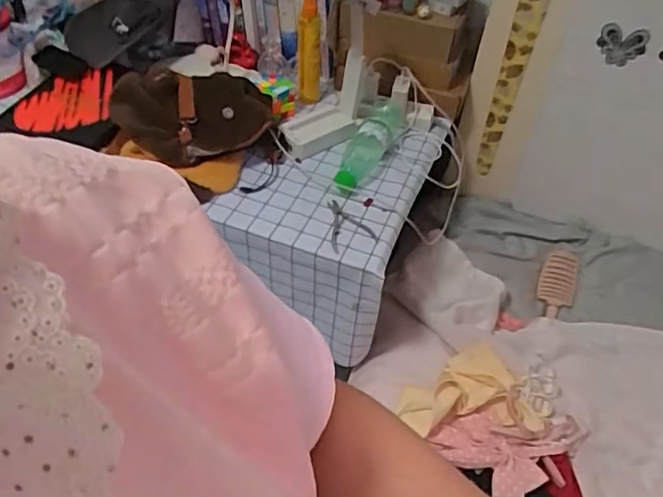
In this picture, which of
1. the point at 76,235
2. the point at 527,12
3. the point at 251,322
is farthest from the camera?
the point at 527,12

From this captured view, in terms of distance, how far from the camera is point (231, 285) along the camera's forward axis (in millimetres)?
246

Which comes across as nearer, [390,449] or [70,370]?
[70,370]

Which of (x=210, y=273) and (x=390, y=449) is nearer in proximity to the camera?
(x=210, y=273)

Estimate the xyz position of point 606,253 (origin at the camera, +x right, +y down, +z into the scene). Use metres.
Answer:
(0.558, 0.010, 1.130)

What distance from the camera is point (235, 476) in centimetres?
21.5

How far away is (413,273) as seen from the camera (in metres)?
1.073

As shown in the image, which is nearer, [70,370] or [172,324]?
[70,370]

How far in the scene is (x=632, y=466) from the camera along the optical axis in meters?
0.896

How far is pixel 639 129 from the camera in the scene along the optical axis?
1.059m

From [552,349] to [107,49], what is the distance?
99.1 cm

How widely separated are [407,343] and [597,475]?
0.360 meters

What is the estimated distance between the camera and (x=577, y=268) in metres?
1.111

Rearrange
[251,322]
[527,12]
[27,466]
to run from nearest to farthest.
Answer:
1. [27,466]
2. [251,322]
3. [527,12]

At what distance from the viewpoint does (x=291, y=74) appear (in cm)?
109.8

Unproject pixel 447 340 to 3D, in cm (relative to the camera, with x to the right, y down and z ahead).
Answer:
(20.7, 16.4, 101.2)

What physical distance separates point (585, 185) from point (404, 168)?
1.532ft

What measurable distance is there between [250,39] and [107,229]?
96.4cm

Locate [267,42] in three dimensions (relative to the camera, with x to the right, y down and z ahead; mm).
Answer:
(-120, -388, 1055)

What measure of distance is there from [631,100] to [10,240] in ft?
3.604

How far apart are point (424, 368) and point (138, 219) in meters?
0.821

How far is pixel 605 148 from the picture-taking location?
43.85 inches

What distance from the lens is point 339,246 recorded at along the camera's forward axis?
859 mm
